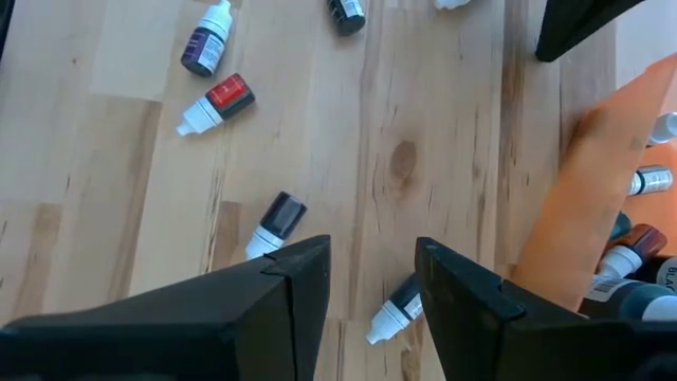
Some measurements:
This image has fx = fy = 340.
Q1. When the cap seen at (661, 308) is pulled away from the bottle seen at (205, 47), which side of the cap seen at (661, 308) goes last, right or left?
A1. Left

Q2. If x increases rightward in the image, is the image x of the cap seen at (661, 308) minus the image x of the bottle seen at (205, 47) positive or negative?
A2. Positive

